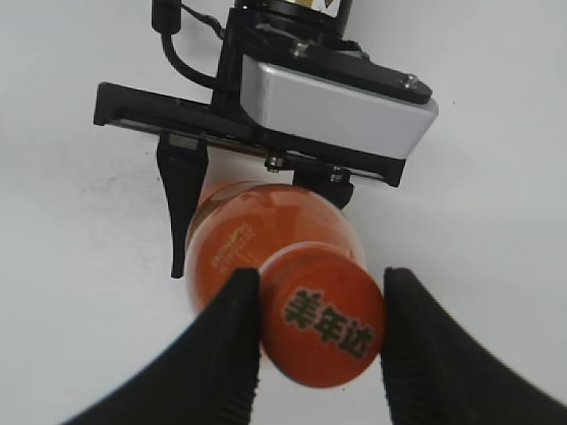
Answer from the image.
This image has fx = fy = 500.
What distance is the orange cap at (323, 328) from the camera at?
approximately 108 mm
